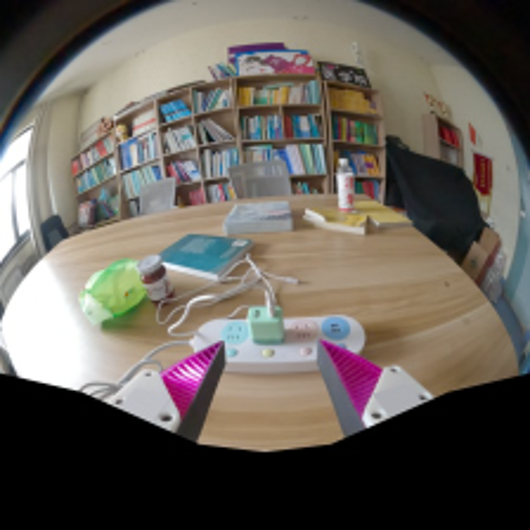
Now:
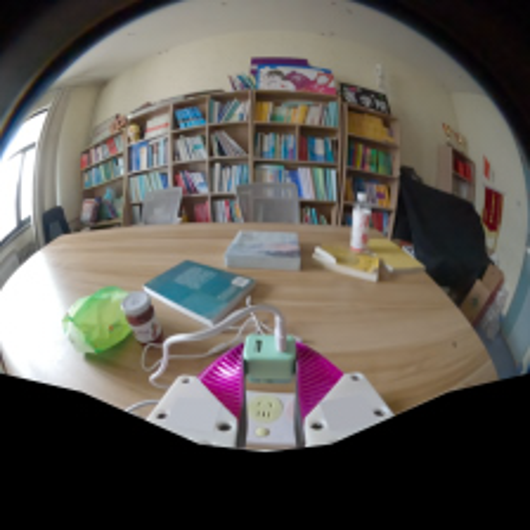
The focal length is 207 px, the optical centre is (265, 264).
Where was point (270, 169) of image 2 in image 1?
[259, 149]
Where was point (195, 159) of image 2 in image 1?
[184, 149]
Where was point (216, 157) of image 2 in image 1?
[205, 144]
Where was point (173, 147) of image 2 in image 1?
[162, 140]
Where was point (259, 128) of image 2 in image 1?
[243, 113]
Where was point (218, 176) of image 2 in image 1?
[209, 162]
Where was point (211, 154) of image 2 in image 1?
[200, 142]
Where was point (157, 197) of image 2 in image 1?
[152, 190]
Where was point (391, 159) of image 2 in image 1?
[376, 130]
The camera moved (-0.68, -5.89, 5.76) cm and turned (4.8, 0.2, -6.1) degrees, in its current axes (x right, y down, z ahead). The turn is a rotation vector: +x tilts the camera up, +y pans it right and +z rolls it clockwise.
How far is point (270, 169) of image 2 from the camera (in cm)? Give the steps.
In image 1: (259, 149)
Lens distortion: too large to triangulate
Estimated depth ≈ 173.9 cm
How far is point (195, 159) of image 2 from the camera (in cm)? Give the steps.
In image 1: (184, 149)
Lens distortion: too large to triangulate
Estimated depth ≈ 168.9 cm
